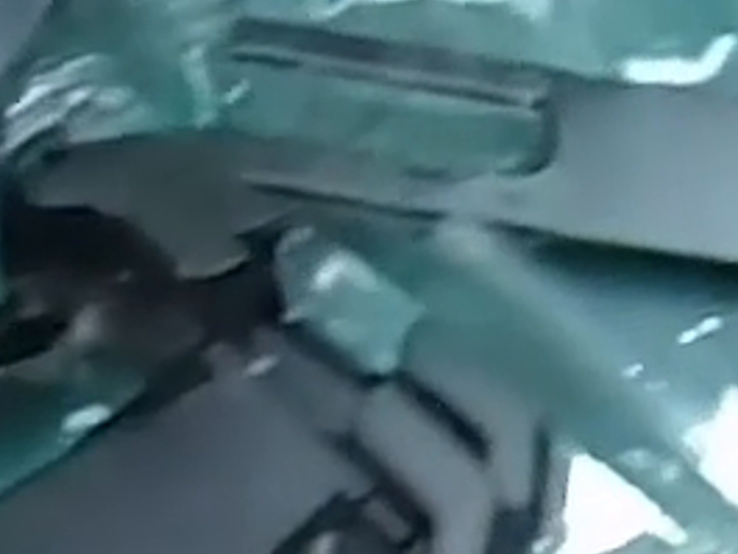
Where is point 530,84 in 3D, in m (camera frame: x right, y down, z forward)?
(0.027, -0.033, 0.300)

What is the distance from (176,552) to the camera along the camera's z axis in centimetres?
25.7

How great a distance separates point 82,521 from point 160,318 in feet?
0.105

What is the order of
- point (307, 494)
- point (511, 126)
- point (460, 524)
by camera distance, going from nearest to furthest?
point (460, 524), point (307, 494), point (511, 126)

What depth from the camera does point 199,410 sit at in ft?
0.890

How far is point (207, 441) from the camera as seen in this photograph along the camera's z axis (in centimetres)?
26.9

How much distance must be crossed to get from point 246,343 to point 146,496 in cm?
2.8

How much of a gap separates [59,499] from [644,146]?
0.111 metres

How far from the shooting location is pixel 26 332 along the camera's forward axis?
277 mm

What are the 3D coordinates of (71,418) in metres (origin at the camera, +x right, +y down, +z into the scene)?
(-0.047, 0.022, 0.294)

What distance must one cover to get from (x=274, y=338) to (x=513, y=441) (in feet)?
0.151

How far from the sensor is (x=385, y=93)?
298mm

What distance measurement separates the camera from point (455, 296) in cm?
28.5

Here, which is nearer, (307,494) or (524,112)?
(307,494)

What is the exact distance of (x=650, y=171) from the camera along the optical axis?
29.5 centimetres

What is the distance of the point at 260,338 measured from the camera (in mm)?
276

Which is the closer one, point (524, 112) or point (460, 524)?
point (460, 524)

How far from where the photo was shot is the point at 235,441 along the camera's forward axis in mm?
268

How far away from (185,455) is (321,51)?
7.6 cm

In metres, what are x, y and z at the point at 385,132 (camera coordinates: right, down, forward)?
(0.003, -0.024, 0.294)

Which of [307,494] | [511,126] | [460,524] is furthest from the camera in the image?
[511,126]
